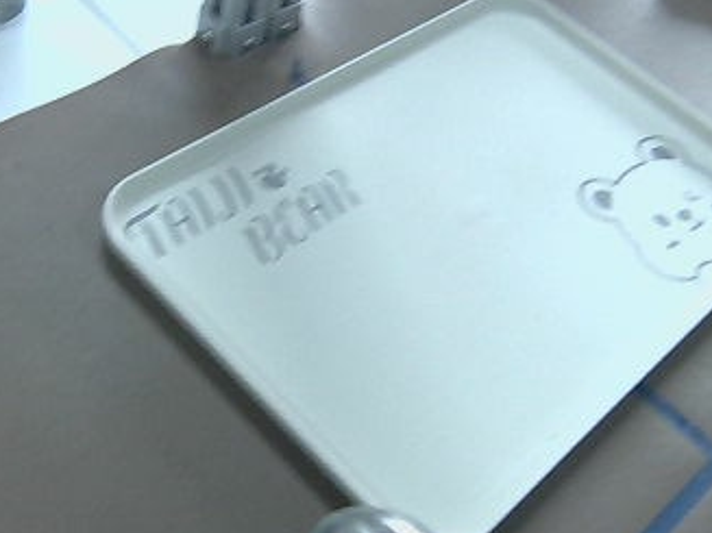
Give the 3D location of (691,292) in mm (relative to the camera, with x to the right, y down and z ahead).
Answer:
(195, 15, 602)

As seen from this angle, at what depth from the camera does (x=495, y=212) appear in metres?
0.611

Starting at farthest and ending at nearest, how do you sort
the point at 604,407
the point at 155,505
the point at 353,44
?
1. the point at 353,44
2. the point at 604,407
3. the point at 155,505

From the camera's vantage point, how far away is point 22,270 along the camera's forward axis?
20.06 inches

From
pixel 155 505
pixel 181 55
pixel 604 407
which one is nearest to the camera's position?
pixel 155 505

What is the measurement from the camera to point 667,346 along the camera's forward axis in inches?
22.33

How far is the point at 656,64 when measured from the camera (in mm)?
745

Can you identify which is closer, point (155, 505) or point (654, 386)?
point (155, 505)

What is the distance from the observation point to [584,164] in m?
0.657

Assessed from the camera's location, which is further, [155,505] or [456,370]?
[456,370]

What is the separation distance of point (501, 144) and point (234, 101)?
0.563ft

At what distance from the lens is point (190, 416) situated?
18.84 inches

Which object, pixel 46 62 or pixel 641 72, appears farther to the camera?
pixel 46 62

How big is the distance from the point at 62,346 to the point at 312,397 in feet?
0.410

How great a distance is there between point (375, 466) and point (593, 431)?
12.0 centimetres

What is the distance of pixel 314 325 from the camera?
52.7 centimetres

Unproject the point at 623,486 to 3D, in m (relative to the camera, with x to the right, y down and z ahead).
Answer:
(0.132, 0.109, 0.508)

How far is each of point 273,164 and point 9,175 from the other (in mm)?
149

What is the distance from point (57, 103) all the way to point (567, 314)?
318 millimetres

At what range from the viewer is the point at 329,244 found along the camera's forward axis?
56.5 centimetres

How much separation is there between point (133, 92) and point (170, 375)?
0.668 feet

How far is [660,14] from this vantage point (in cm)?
78.6

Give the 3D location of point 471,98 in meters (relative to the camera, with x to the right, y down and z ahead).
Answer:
(0.075, -0.110, 0.671)
